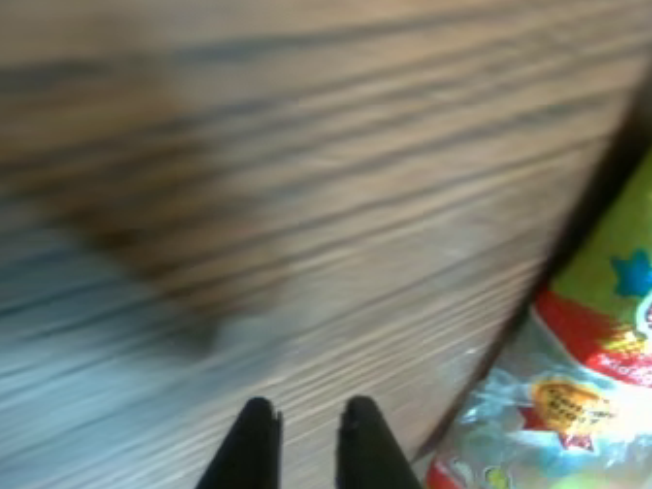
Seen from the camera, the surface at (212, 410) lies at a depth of 11.2 cm.
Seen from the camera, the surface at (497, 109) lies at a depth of 9.6 cm.
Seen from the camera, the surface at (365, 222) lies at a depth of 9.8 cm.
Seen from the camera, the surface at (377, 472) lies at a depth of 7.2 cm.
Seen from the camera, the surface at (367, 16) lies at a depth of 7.0 cm.
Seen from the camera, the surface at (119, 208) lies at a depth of 6.9 cm.
